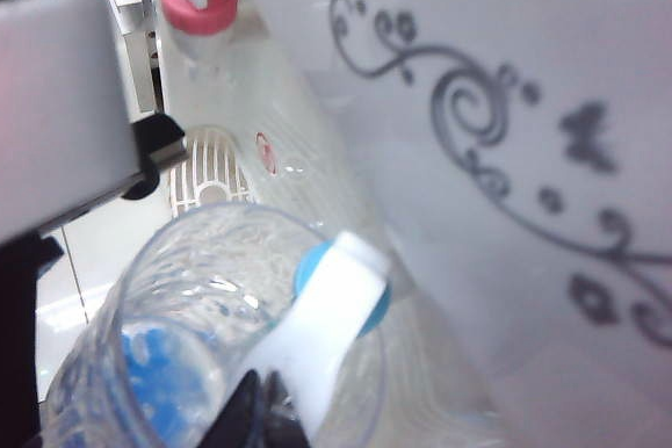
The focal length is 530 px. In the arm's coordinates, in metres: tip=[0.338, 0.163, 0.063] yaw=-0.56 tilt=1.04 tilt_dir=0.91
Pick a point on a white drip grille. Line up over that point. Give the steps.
White drip grille: at (206, 171)
Going straight down, the gripper lands at: (255, 376)
Gap right in the picture ≈ -0.026 m
Gap up in the picture ≈ 0.152 m
Picture right, in the arm's axes = (cos(yaw), sin(yaw)) = (cos(-0.56), sin(-0.56)) = (0.847, -0.531)
Picture up, in the arm's axes = (-sin(yaw), cos(yaw)) = (0.531, 0.847)
Move = gap right × picture right + gap up × picture up = -0.026 × (0.847, -0.531) + 0.152 × (0.531, 0.847) = (0.059, 0.143) m
Goal = tip + move = (0.338, 0.163) + (0.059, 0.143) = (0.397, 0.306) m
Distance to move = √(0.059² + 0.143²) = 0.155 m
Lined up before moving (within 0.02 m)? 0.155 ≥ 0.02, so no
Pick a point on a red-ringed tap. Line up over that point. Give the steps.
Red-ringed tap: at (195, 12)
Going straight down, the gripper lands at: (255, 376)
Gap right in the picture ≈ -0.025 m
Gap up in the picture ≈ 0.108 m
Picture right, in the arm's axes = (cos(yaw), sin(yaw)) = (cos(-0.56), sin(-0.56)) = (0.847, -0.531)
Picture up, in the arm's axes = (-sin(yaw), cos(yaw)) = (0.531, 0.847)
Move = gap right × picture right + gap up × picture up = -0.025 × (0.847, -0.531) + 0.108 × (0.531, 0.847) = (0.036, 0.105) m
Goal = tip + move = (0.338, 0.163) + (0.036, 0.105) = (0.374, 0.268) m
Distance to move = √(0.036² + 0.105²) = 0.111 m
Lined up before moving (within 0.02 m)? 0.111 ≥ 0.02, so no
